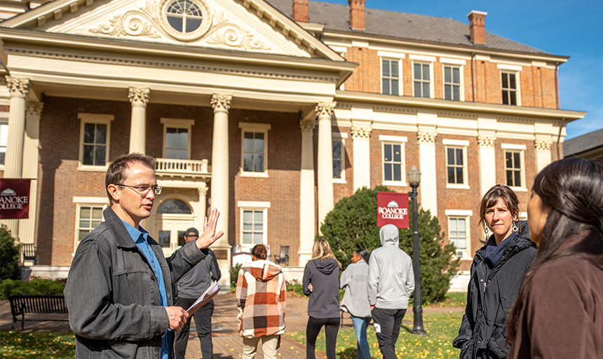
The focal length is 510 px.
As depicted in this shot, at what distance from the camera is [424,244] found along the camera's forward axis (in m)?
19.3

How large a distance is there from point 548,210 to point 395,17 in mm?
33600

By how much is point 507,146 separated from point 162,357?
3025 cm

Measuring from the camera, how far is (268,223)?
2572 centimetres

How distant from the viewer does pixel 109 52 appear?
854 inches

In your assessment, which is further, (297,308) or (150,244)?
(297,308)

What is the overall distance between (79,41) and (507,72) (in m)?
24.3

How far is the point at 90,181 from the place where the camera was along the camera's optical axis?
949 inches

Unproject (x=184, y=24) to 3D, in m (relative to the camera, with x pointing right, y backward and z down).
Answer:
(-5.28, -22.94, -6.99)

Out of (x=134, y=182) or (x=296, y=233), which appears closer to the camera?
(x=134, y=182)

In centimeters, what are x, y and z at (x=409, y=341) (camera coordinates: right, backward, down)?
(244, -1148, 366)

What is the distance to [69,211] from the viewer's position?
2377cm

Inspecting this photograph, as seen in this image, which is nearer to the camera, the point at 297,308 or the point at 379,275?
the point at 379,275

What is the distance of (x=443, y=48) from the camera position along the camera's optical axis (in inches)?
1190

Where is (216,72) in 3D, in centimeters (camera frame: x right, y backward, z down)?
(-385, -2295, -484)

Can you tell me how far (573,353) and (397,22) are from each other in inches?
1304

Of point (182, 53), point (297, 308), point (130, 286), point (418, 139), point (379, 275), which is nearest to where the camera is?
point (130, 286)

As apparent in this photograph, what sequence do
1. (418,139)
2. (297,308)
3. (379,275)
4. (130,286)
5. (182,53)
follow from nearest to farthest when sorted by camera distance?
(130,286), (379,275), (297,308), (182,53), (418,139)

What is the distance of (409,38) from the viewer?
29.5 m

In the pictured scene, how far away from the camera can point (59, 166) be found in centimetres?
2386

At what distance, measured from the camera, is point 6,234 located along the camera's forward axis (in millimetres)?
20656

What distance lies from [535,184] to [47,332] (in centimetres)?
1304

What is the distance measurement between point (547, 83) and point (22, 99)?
29.2 metres
